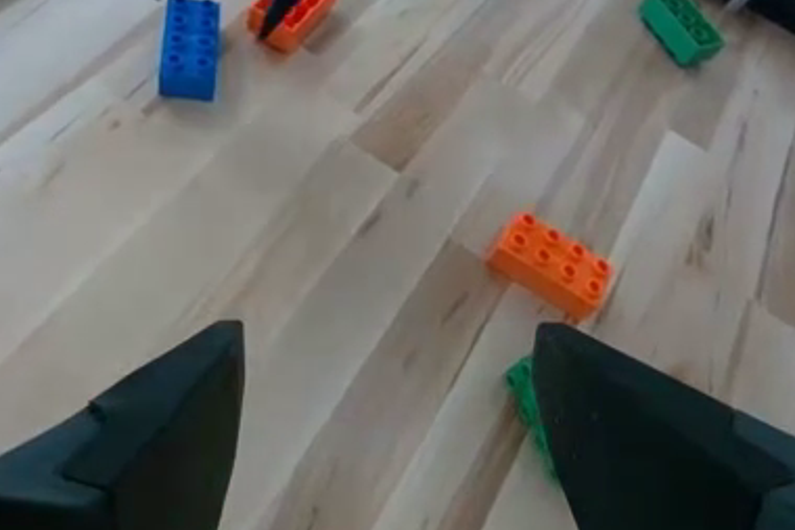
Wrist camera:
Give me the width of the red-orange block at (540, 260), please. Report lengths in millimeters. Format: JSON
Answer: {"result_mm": 35}
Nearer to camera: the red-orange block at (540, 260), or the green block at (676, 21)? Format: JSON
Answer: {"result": "red-orange block"}
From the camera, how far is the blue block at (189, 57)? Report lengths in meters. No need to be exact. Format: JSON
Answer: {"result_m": 0.39}
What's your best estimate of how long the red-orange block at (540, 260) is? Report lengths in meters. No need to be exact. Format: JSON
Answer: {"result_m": 0.06}
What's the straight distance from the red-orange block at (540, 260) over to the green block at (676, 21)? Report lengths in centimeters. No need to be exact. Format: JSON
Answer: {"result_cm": 27}
